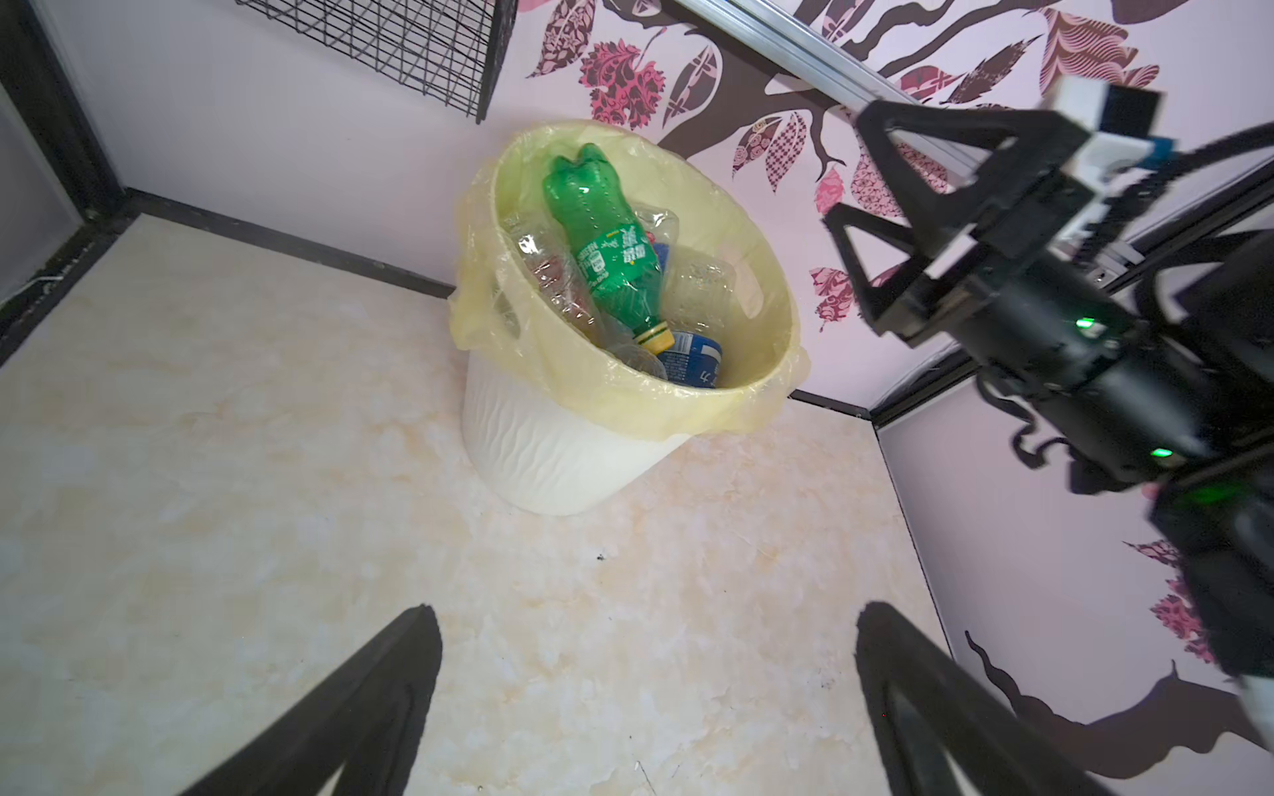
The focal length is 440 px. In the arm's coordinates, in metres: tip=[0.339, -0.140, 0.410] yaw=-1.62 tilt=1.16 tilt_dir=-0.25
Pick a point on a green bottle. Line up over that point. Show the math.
Green bottle: pixel (586, 200)
Going straight down, the gripper lands at: (443, 720)
Gap right in the picture ~ 0.000 m
Gap up in the picture ~ 0.299 m
Picture right, in the arm's axes = (cos(yaw), sin(yaw)) = (cos(-1.62), sin(-1.62)) = (-0.049, -0.999)
Picture up, in the arm's axes = (-sin(yaw), cos(yaw)) = (0.999, -0.049)
Move = gap right * picture right + gap up * picture up = 0.000 * (-0.049, -0.999) + 0.299 * (0.999, -0.049) = (0.299, -0.015) m
Target = tip + move = (0.339, -0.140) + (0.299, -0.015) = (0.638, -0.155) m
Length of the move = sqrt(0.299**2 + (-0.015)**2) = 0.299 m
Lined up before the move (within 0.02 m)? 0.299 >= 0.02, so no
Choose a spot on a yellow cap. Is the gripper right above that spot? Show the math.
Yellow cap: pixel (657, 341)
Going straight down, the gripper lands at: (443, 720)
Gap right in the picture ~ 0.080 m
Gap up in the picture ~ 0.224 m
Picture right, in the arm's axes = (cos(yaw), sin(yaw)) = (cos(-1.62), sin(-1.62)) = (-0.049, -0.999)
Picture up, in the arm's axes = (-sin(yaw), cos(yaw)) = (0.999, -0.049)
Move = gap right * picture right + gap up * picture up = 0.080 * (-0.049, -0.999) + 0.224 * (0.999, -0.049) = (0.220, -0.091) m
Target = tip + move = (0.339, -0.140) + (0.220, -0.091) = (0.559, -0.231) m
Length of the move = sqrt(0.220**2 + (-0.091)**2) = 0.238 m
Lined up (within 0.02 m)? 0.238 >= 0.02, so no
